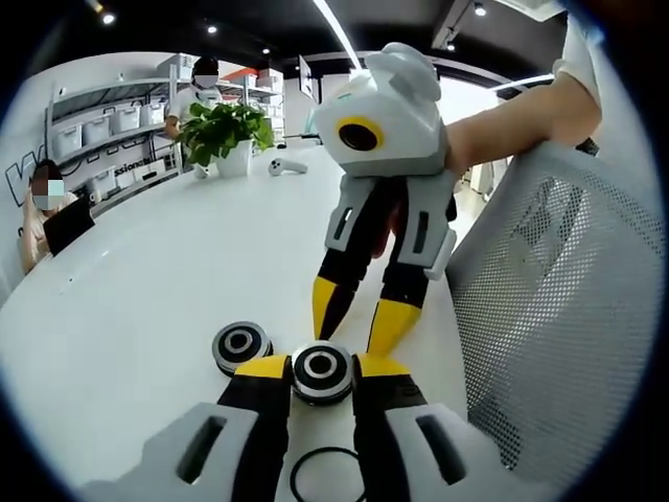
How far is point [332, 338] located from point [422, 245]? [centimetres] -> Roughly 9.5 cm.
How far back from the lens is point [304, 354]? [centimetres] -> Roughly 12.8 cm.
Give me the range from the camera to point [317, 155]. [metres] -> Roughly 1.091 m.
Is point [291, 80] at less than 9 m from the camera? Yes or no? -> Yes.
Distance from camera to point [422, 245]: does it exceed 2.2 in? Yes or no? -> Yes.
